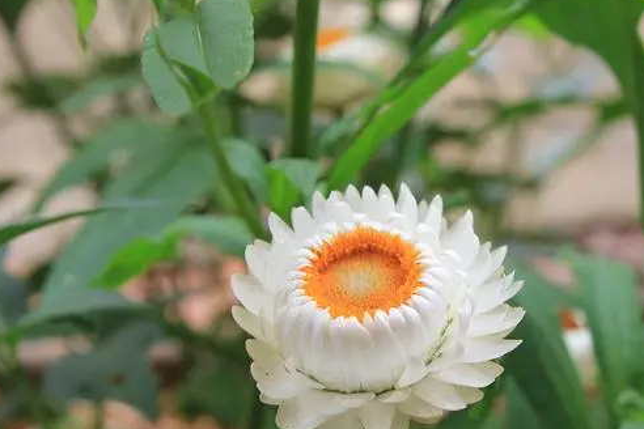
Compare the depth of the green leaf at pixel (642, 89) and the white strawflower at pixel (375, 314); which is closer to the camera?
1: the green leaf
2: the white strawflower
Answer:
2
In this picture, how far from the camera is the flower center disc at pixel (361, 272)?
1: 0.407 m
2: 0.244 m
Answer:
2
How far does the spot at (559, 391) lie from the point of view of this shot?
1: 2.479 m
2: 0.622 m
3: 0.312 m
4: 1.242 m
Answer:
3
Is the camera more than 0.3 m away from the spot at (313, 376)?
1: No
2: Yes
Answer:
1
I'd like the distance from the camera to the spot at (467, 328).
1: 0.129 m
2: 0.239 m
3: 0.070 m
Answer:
2
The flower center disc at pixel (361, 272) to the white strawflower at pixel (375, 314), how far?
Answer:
0.012 m
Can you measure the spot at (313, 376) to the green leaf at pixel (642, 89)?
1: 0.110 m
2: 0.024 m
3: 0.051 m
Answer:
1
